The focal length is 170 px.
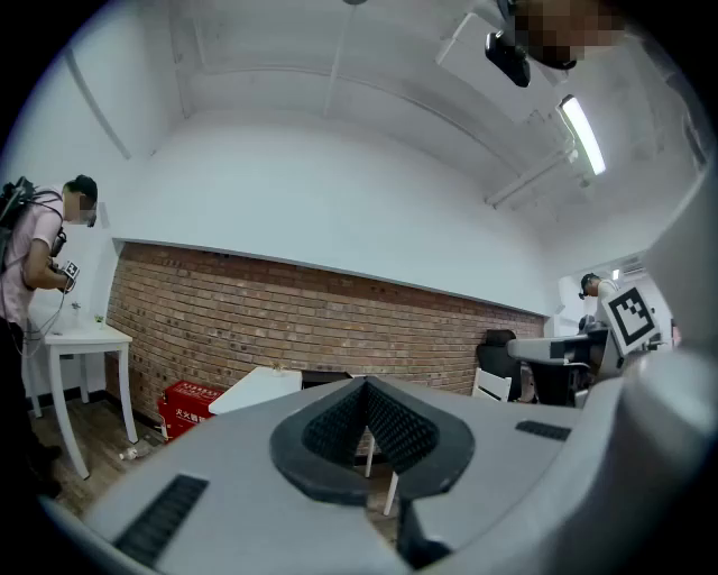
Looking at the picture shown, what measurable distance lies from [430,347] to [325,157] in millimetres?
1764

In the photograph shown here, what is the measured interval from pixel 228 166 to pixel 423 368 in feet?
7.177

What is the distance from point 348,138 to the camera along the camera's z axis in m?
1.286

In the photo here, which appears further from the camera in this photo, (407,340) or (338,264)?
(407,340)

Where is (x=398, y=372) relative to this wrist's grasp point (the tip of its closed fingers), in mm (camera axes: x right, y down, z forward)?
(267, 555, 1037)

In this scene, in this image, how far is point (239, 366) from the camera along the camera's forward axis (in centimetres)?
86.7

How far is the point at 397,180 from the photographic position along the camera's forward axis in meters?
1.333

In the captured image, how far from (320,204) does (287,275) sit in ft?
1.751

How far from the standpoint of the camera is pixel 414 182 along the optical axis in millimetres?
1392

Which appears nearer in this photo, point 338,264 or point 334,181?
point 338,264

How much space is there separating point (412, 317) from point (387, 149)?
1.616 meters

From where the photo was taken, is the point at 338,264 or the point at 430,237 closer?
the point at 338,264

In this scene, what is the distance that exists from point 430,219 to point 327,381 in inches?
55.99

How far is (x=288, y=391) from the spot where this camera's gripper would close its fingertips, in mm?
753

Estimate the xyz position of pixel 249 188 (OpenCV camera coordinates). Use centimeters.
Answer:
(-78.0, -70.7, 95.4)

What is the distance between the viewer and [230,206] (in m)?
0.897

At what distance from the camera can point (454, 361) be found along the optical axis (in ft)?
4.256

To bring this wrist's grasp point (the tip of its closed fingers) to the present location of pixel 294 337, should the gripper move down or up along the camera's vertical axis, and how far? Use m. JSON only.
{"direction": "down", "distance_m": 0.254}

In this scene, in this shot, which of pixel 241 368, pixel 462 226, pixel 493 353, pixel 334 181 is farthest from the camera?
pixel 462 226

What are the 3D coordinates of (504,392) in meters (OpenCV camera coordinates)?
(0.763, 0.553, 0.655)

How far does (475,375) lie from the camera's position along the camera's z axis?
1332mm

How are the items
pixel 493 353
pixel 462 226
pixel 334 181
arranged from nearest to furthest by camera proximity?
pixel 334 181 < pixel 493 353 < pixel 462 226

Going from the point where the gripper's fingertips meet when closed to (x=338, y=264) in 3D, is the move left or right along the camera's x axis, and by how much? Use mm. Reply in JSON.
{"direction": "left", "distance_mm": 150}

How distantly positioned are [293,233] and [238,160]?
850 millimetres

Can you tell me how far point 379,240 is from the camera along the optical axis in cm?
115.5

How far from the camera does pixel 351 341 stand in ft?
3.619

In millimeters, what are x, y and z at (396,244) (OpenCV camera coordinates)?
(257, -325, 1190)
